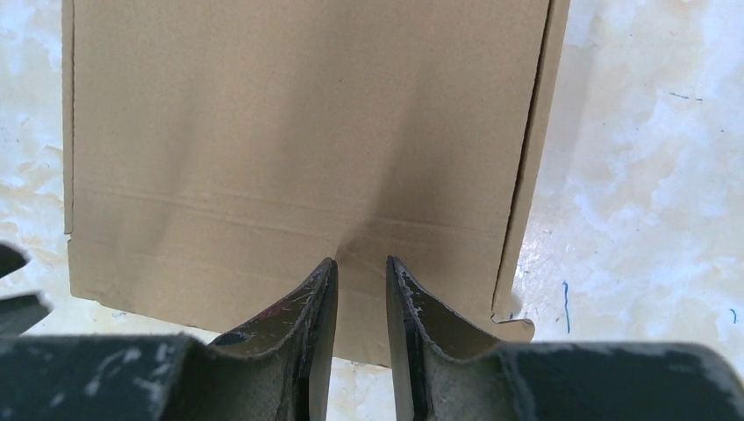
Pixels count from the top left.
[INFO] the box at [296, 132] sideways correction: 2.8 cm to the left
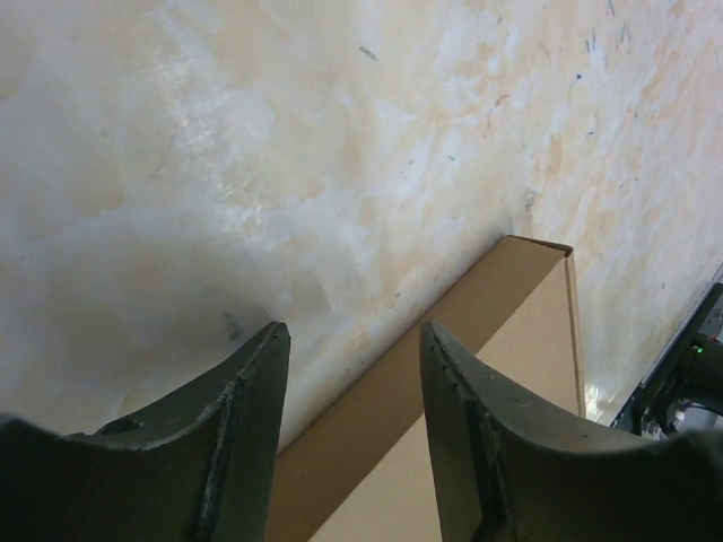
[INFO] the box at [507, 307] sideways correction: 6.0 cm to the right
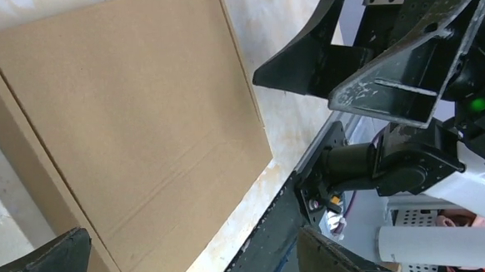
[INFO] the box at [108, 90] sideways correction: 4.4 cm to the left
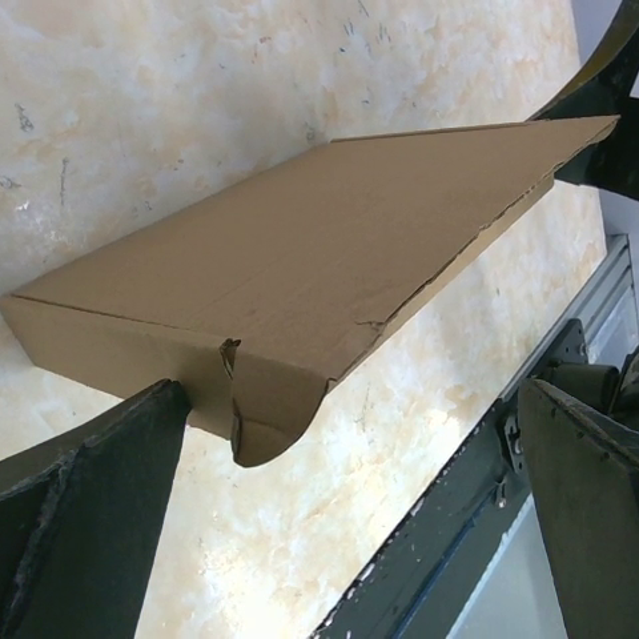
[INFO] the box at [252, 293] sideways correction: 2.6 cm to the left
